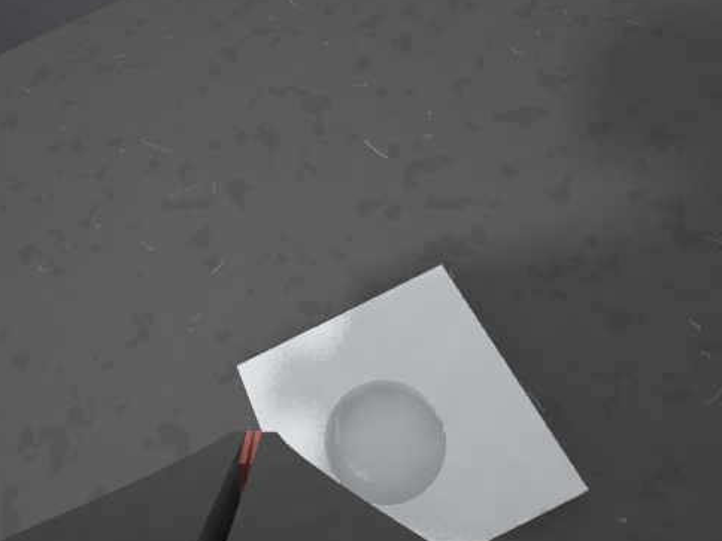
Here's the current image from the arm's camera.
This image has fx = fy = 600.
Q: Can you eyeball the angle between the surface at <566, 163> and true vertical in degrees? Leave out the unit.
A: 90
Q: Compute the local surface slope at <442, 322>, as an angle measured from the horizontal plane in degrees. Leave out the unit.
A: 0
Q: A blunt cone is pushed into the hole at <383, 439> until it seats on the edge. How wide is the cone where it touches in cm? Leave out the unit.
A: 3
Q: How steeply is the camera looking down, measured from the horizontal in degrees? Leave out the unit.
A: 63
